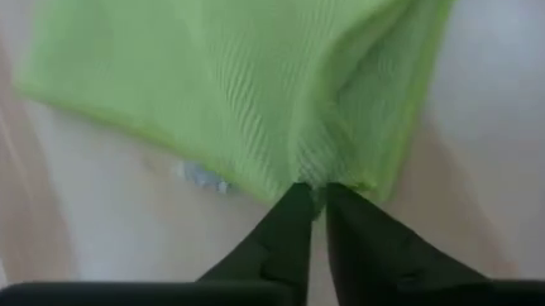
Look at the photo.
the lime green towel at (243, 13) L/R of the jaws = Left.
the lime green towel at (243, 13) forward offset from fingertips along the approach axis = 4 centimeters.
